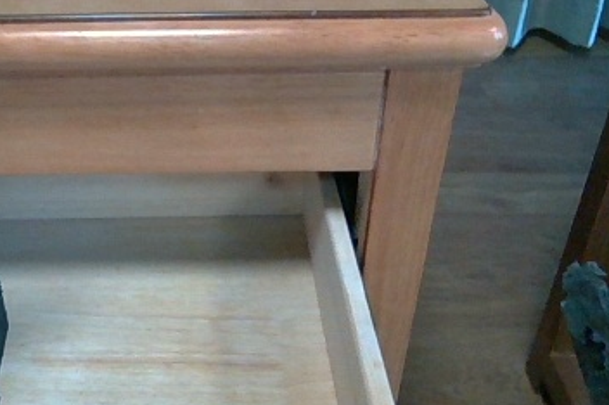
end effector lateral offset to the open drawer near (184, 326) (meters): 0.030 left
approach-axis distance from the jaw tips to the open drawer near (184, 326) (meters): 0.228
